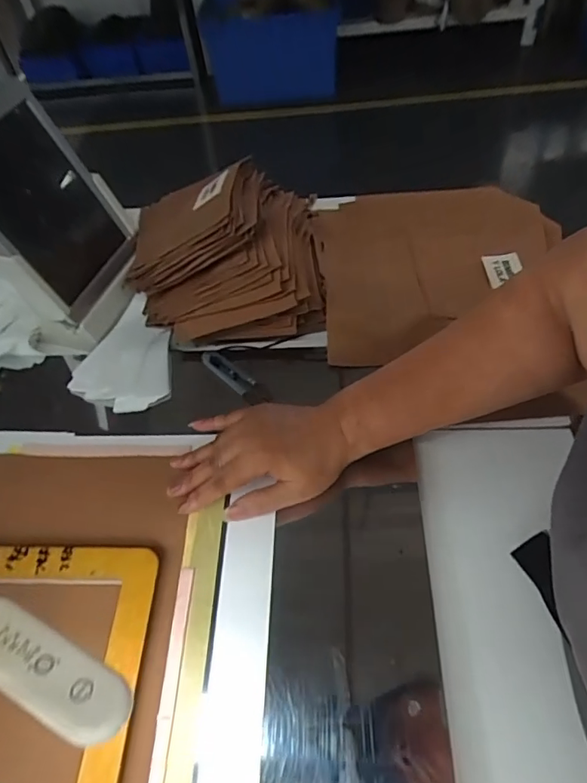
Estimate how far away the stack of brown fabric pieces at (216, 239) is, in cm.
59.8
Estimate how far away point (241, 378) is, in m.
0.52
